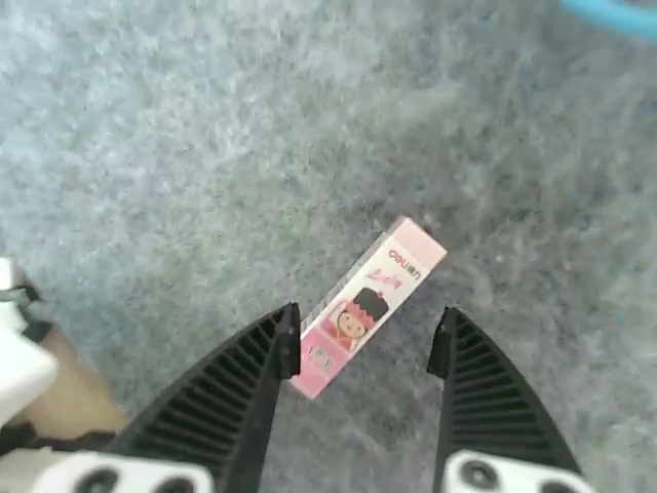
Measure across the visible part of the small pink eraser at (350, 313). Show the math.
Actual size: about 5.8 cm
Endpoints: (289, 381), (425, 232)
Size in the image = sqrt((425 - 289)^2 + (381 - 232)^2) = 202 px
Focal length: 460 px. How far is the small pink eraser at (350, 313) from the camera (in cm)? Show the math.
Depth = focal length * actual size / size in the image = 460 * 5.8 / 202 = 13.2 cm
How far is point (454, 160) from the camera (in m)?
0.143
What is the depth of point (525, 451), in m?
0.082
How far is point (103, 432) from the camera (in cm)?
15.2
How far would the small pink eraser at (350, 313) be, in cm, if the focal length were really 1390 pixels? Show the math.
Depth = focal length * actual size / size in the image = 1390 * 5.8 / 202 = 39.9 cm
